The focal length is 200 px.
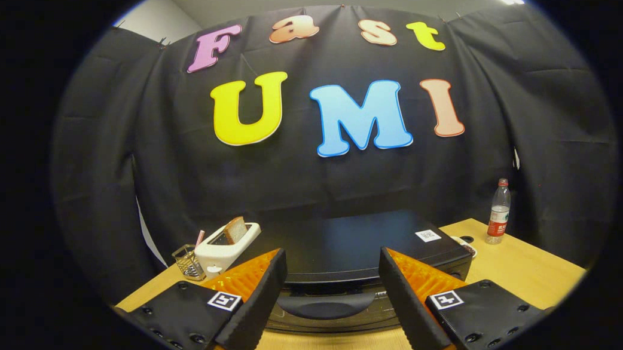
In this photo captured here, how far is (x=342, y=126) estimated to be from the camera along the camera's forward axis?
67.5 cm

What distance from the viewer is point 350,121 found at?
672mm

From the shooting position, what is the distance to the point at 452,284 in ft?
0.223

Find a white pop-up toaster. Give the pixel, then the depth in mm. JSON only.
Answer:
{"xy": [220, 252], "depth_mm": 339}

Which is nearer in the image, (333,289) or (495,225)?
(333,289)

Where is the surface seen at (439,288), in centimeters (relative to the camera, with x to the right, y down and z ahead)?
(6.3, 6.8, 6.8)

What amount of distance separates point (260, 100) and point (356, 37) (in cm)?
56.8

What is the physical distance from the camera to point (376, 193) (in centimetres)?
66.0

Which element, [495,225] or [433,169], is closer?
[495,225]

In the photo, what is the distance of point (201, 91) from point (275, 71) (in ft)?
1.178

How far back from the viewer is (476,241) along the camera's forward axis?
404mm

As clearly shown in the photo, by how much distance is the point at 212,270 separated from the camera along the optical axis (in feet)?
1.043

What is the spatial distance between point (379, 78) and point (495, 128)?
643 mm

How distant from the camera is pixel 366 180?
66.3cm

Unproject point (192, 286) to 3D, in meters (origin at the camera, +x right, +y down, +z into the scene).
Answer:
(-0.064, 0.064, 0.069)

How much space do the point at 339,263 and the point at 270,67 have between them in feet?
2.754

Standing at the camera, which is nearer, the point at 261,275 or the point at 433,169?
the point at 261,275

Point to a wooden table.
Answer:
[522,270]

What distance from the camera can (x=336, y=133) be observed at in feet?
2.209
